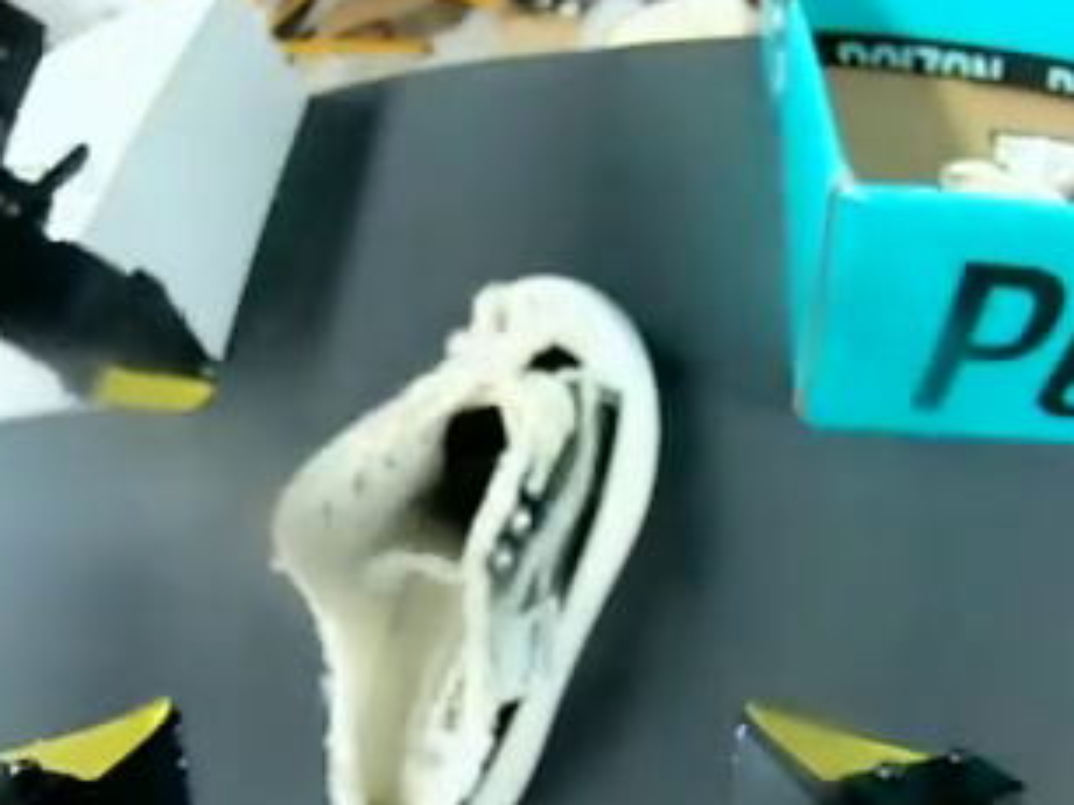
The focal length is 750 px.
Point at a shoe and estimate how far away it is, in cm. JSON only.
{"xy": [481, 544], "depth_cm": 23.8}
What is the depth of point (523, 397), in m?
0.284
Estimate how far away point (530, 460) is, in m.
0.267
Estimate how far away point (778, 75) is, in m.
0.308
